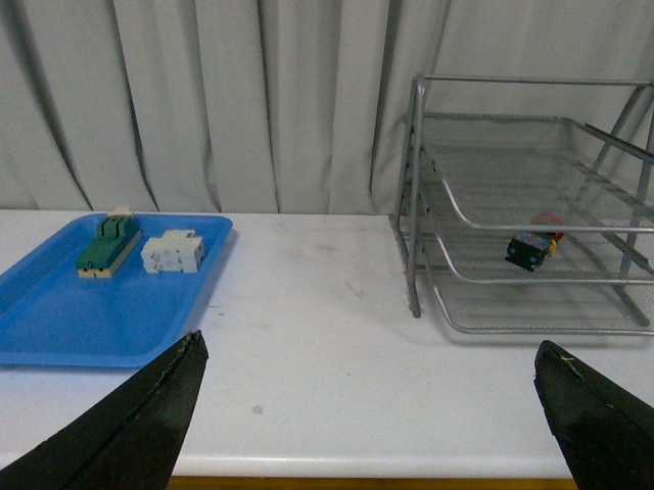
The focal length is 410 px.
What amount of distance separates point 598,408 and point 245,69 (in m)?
0.626

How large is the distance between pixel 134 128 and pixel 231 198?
0.630 feet

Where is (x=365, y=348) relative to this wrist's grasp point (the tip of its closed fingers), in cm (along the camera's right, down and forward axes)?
(3.5, 9.0, 36.2)

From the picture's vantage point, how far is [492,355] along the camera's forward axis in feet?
1.492

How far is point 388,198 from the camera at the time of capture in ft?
2.384

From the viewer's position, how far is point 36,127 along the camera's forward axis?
2.125 feet

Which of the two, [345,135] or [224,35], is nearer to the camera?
[224,35]

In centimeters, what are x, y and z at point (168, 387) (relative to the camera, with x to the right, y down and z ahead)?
(-3.1, 2.7, 8.0)

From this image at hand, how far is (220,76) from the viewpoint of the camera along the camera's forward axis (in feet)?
1.984

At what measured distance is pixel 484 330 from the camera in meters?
0.458

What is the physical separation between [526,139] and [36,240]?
2.666ft

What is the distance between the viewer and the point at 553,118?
0.626 m

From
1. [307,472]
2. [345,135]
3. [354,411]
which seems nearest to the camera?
[307,472]

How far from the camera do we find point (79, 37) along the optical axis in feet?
1.910

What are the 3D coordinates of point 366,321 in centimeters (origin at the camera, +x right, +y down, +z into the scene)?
(4.9, 8.6, 50.3)

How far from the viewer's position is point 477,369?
438 mm

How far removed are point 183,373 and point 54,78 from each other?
0.711 meters

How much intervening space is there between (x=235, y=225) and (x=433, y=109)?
37.7 cm

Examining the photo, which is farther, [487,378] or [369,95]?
[369,95]

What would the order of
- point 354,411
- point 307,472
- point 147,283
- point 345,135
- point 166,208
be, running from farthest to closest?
1. point 166,208
2. point 345,135
3. point 147,283
4. point 354,411
5. point 307,472

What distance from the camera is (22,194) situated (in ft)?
2.406

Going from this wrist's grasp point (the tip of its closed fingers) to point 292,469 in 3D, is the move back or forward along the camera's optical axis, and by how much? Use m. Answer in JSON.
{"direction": "forward", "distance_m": 0.243}

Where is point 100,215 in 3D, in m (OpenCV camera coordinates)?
(-0.383, -0.060, 0.687)

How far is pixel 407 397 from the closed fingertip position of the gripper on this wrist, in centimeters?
33.6

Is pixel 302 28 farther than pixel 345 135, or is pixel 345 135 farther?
pixel 345 135

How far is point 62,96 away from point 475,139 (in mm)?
653

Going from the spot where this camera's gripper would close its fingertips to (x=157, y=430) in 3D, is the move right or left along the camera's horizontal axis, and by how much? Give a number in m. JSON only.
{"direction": "left", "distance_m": 0.041}
